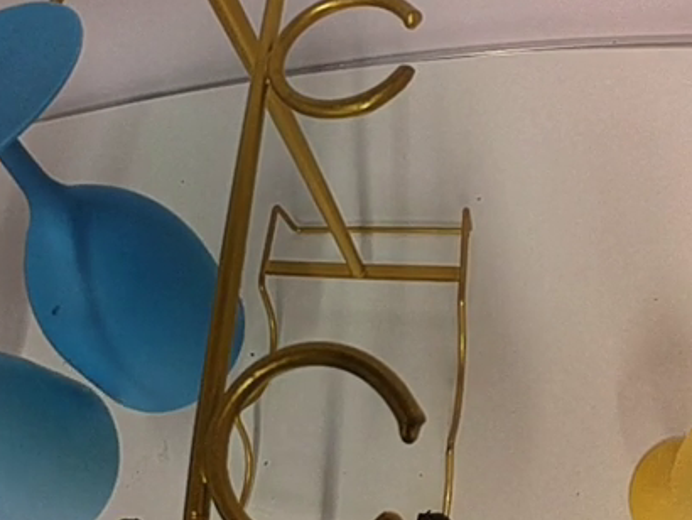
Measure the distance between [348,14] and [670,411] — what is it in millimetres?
443

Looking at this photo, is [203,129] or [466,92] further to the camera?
[203,129]

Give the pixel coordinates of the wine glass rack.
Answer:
(252, 135)

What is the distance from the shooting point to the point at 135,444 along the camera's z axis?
1.460ft

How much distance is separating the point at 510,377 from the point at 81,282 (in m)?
0.305

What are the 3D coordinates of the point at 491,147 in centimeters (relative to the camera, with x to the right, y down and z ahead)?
(12.6, -9.5, 48.1)

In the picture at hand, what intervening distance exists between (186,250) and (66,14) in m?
0.109

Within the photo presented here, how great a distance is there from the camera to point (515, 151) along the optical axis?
47.4 cm

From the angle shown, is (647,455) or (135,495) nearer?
(647,455)

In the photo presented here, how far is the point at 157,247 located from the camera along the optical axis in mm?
209

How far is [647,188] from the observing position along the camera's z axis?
429 mm

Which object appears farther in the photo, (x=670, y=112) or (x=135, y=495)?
(x=670, y=112)

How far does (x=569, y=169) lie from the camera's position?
1.492 feet

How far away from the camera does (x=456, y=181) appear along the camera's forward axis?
0.477 metres

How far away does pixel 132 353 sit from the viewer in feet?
0.683

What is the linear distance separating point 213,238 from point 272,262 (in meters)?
0.070

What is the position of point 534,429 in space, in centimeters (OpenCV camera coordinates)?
(13.2, 11.6, 37.8)

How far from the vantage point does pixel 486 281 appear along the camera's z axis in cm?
43.3
